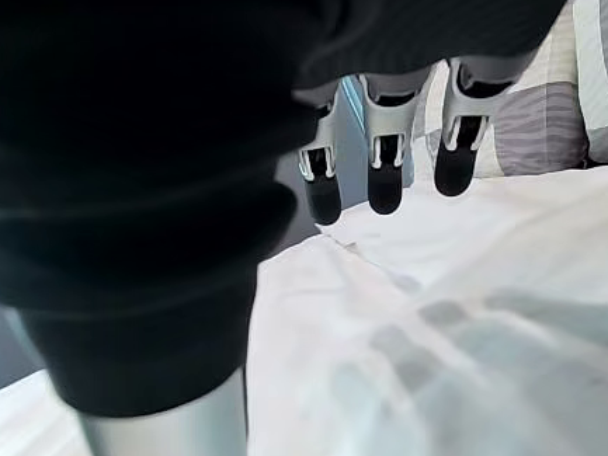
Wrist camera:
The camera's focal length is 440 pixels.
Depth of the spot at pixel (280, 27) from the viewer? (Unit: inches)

about 2.2 in

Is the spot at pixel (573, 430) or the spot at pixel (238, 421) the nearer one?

the spot at pixel (238, 421)

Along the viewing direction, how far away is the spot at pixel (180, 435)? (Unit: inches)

about 2.5 in

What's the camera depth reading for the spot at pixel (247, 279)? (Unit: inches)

about 2.4 in

